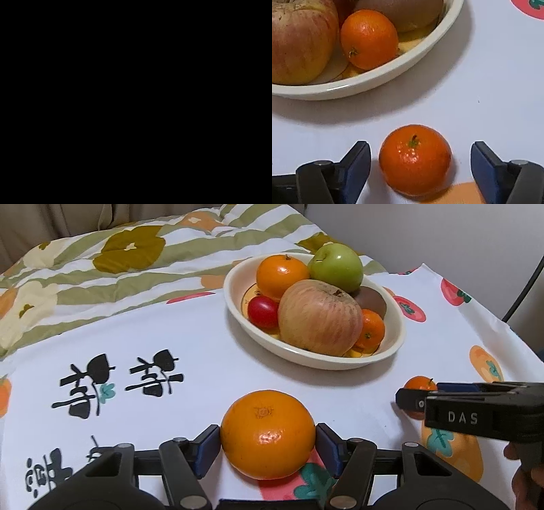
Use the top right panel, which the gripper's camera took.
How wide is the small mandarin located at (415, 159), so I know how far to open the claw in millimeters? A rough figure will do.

37 millimeters

